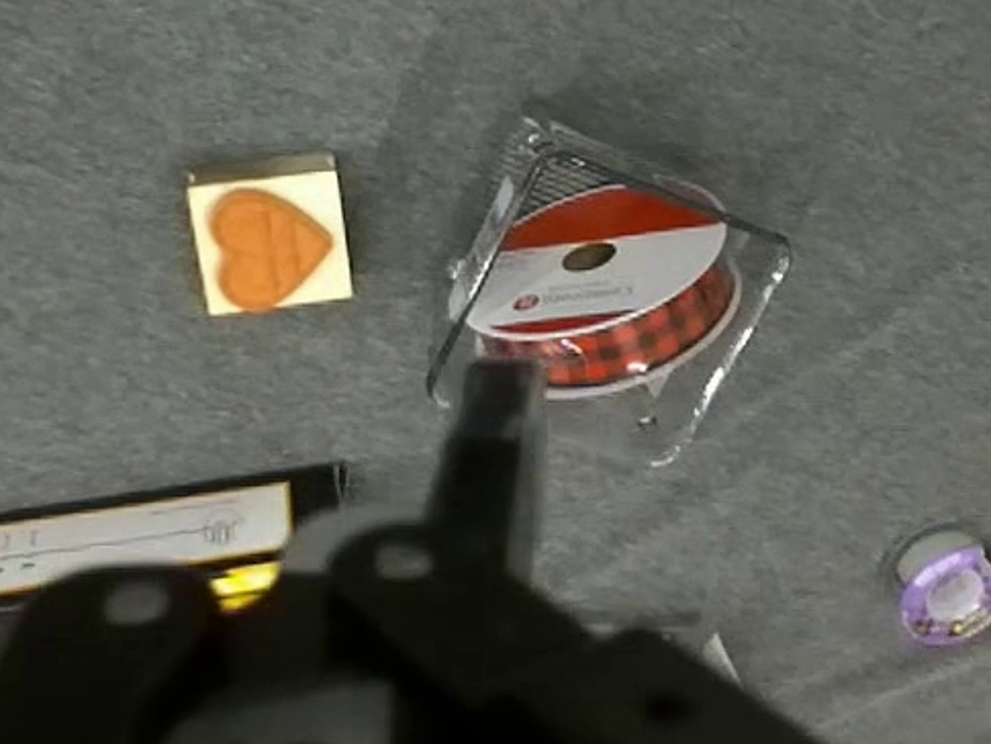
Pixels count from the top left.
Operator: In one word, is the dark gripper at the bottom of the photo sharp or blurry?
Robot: Blurry
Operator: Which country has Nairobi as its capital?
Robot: Kenya
Operator: So how far away from us is the item @ (951,587) in this picture? Report lengths in cm.
Robot: 71.0
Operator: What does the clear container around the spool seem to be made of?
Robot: Transparent plastic
Operator: How wide should I open the fingers to get around the heart block @ (268,250)? Report lengths in cm.
Robot: 5.2
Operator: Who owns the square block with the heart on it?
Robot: The photo can't show who owns the block, so I can't tell.
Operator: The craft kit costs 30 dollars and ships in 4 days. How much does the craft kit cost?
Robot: The craft kit costs 30 dollars.
